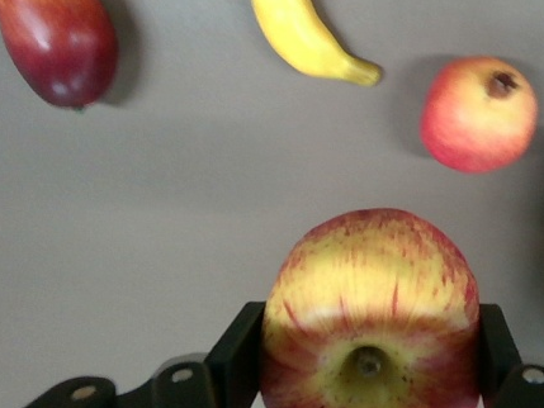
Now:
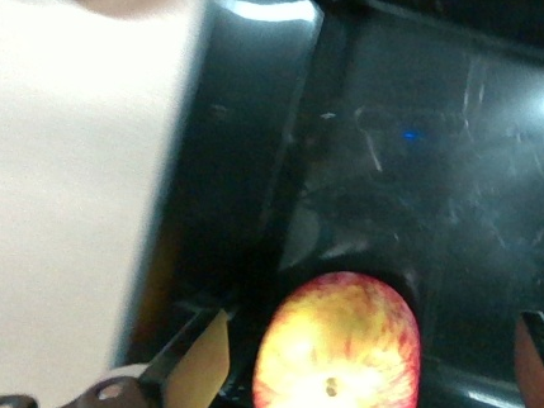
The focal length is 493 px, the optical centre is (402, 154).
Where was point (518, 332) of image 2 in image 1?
on the gripper
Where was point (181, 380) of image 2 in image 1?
on the gripper
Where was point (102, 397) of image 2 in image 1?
on the gripper
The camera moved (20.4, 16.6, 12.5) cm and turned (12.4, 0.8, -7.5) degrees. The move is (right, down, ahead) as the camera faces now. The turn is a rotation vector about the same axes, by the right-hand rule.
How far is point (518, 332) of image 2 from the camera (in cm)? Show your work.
In image 1: it moves with the camera, so can't triangulate
Depth by eye ~ 14.5 cm
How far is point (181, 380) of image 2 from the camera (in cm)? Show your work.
In image 1: it moves with the camera, so can't triangulate
Depth by eye ~ 12.0 cm
